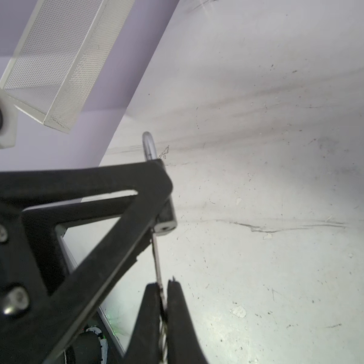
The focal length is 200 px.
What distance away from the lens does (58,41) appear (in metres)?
0.352

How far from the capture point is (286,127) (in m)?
0.292

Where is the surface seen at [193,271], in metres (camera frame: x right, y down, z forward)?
(0.016, 0.123, 0.307)

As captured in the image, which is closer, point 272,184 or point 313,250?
point 313,250

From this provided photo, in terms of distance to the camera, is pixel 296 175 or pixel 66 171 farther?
pixel 296 175

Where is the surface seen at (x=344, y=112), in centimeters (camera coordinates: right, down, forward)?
(19.2, -7.8, 26.4)

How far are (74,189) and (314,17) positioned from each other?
40.0cm

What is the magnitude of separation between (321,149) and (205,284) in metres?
0.220

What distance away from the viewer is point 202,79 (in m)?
0.391

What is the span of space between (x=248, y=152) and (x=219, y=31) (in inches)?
9.90

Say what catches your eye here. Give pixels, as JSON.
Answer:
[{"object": "key", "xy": [158, 262]}]

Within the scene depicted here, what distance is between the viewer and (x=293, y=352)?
0.765 feet

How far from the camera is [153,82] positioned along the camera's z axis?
0.465 m

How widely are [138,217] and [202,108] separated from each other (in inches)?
12.98

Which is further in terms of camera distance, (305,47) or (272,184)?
(305,47)

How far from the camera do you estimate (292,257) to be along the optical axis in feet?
0.832

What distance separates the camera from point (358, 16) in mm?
282

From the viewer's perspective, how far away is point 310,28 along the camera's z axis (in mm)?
309
